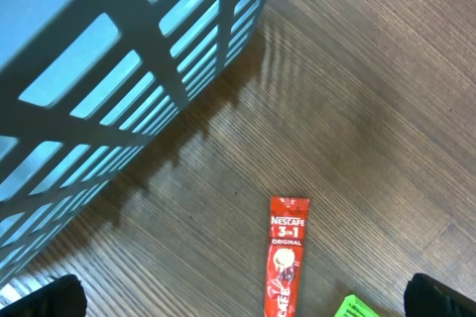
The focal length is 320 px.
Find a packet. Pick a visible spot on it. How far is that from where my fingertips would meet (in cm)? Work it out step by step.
Where the fingertips would meet: at (243, 293), depth ≈ 9.5 cm
Packet: at (289, 208), depth ≈ 28.5 cm
Ahead = object depth - fingertip depth = 28.5 - 9.5 = 19.0 cm
Right of the fingertips ≈ 3.8 cm
Down from the fingertips ≈ -0.8 cm
Straight-line distance = sqrt(ahead^2 + right^2 + down^2) = sqrt(19.0^2 + 3.8^2 + (-0.8)^2) = 19.4 cm
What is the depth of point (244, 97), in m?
0.289
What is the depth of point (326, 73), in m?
0.293
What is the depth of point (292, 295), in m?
0.280
